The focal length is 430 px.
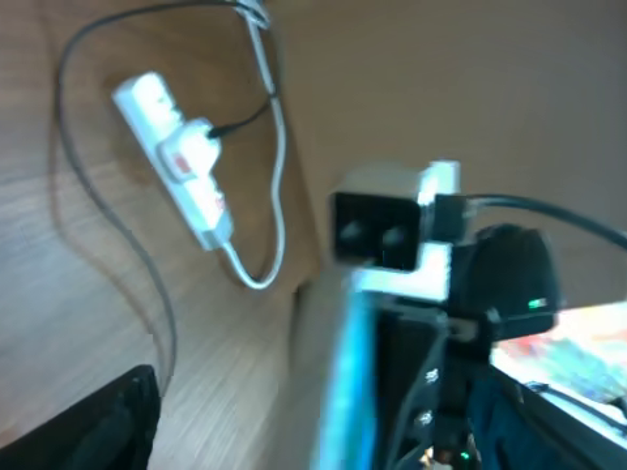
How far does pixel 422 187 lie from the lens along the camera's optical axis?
0.171m

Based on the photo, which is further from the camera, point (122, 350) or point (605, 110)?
point (605, 110)

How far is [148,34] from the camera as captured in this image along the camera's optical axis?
46.9cm

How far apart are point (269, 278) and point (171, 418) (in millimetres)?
291

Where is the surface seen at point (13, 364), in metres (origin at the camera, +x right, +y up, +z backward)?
(-0.193, -0.084, -0.273)

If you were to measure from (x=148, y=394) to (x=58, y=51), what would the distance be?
359mm

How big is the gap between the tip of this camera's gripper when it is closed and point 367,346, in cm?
8.7

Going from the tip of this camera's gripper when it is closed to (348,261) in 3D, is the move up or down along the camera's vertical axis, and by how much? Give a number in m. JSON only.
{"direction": "up", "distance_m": 0.022}

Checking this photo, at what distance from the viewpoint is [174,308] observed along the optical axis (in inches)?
17.32

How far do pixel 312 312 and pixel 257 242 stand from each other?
469mm

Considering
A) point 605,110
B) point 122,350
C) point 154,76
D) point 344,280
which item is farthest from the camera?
point 605,110

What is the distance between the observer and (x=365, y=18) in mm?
812

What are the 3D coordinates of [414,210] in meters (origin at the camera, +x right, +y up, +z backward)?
(0.041, 0.010, -0.171)

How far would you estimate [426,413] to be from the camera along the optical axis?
0.179 m

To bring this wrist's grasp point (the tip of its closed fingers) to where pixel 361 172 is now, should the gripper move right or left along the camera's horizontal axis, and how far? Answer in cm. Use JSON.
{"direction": "right", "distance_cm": 2.0}

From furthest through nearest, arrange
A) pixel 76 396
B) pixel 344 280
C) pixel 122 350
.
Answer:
pixel 122 350
pixel 76 396
pixel 344 280

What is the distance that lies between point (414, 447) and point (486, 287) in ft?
0.378

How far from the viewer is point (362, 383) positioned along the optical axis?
0.160m

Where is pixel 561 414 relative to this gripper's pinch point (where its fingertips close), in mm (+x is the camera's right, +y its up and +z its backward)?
(40, 5, 28)

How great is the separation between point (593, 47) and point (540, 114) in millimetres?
139

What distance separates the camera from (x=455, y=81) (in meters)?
0.817

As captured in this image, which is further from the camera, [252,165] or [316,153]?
[316,153]

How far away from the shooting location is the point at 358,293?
200 mm

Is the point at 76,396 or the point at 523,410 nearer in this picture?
the point at 523,410

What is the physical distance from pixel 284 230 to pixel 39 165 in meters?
0.481

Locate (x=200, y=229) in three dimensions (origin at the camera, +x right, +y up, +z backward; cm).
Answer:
(-12.9, 0.7, -48.8)

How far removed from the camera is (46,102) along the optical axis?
1.074 feet
